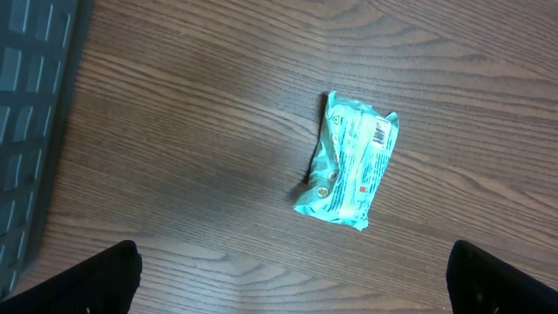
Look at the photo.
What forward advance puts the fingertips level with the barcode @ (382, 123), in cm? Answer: Around 19.0 cm.
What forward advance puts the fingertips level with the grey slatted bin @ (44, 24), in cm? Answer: Around 13.8 cm.
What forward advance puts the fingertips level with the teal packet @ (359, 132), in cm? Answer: Around 18.2 cm.
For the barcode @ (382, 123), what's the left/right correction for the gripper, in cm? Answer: Right 9.9 cm.
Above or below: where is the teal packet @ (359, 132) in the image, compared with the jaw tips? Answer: Above.
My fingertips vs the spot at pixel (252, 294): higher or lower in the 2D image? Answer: Higher.
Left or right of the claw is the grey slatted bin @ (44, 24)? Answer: Left.
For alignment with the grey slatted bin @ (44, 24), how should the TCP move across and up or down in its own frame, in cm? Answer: Left 15.9 cm; up 7.0 cm.
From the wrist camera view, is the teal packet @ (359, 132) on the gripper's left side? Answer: No.
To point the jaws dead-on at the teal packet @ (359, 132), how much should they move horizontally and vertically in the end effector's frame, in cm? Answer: Right 7.5 cm; down 2.4 cm.
